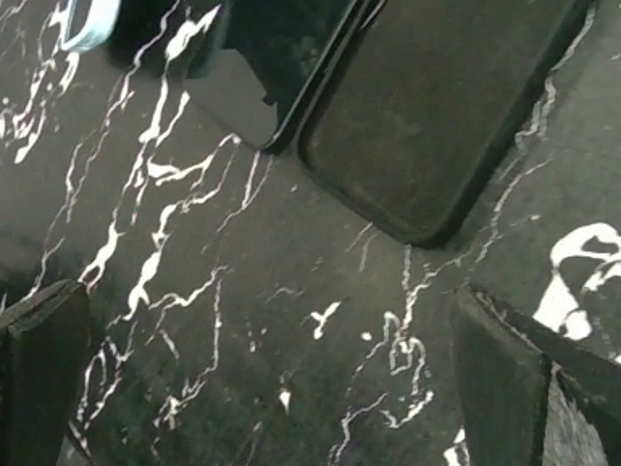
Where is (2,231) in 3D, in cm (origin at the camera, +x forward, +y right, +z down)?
(40.4, -18.0, -0.1)

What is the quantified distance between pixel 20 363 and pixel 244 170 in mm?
193

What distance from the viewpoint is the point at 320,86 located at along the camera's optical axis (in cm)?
27.5

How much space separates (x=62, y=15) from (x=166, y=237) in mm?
172

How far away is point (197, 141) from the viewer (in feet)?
1.043

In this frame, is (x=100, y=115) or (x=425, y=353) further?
(x=100, y=115)

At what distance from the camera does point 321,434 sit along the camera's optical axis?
0.844ft

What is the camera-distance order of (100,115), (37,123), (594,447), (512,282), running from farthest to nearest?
(37,123) > (100,115) > (512,282) > (594,447)

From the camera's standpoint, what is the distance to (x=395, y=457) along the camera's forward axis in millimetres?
239

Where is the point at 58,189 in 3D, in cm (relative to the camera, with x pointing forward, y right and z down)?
(37.7, -13.7, -2.4)

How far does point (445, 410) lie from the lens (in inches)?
9.09

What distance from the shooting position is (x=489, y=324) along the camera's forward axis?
0.117m

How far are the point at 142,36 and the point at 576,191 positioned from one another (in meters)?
0.235

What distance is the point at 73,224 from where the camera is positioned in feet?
1.196

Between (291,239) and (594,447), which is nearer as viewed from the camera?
(594,447)

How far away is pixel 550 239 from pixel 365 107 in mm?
86

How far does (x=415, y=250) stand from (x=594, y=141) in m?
0.069

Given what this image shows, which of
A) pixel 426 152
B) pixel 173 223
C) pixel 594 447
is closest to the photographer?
pixel 594 447

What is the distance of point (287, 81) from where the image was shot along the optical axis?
0.288 meters

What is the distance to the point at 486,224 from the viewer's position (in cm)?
23.2

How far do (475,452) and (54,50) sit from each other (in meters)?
0.357

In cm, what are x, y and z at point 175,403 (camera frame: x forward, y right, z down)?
(30.3, -5.9, 7.4)

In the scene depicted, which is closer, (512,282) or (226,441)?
(512,282)
